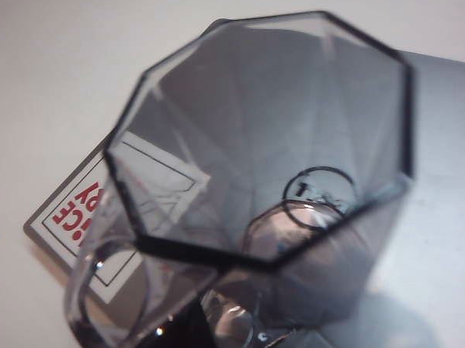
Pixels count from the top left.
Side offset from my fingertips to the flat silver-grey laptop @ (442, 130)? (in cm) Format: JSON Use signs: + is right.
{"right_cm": 12.1}
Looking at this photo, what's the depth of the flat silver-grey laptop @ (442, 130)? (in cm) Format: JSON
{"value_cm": 18.4}
